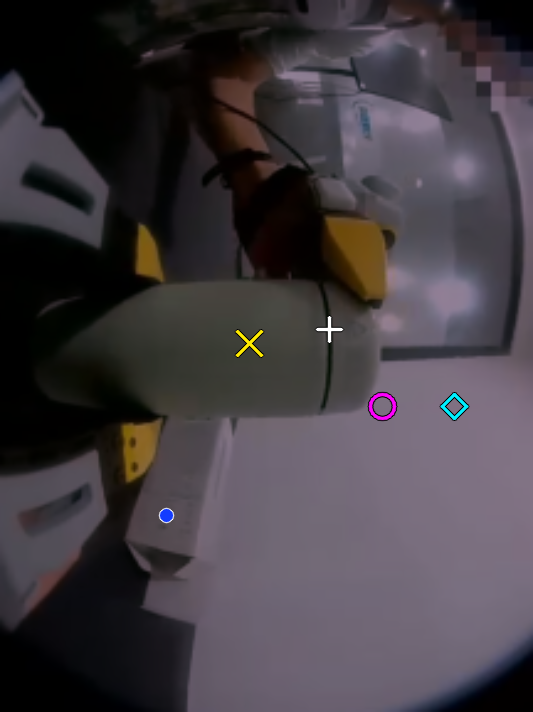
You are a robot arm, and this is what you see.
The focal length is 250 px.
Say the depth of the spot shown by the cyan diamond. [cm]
66.8 cm

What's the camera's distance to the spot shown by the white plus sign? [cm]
7.7 cm

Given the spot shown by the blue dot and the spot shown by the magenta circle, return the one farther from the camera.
the spot shown by the magenta circle

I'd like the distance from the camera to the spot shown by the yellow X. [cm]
7.8 cm

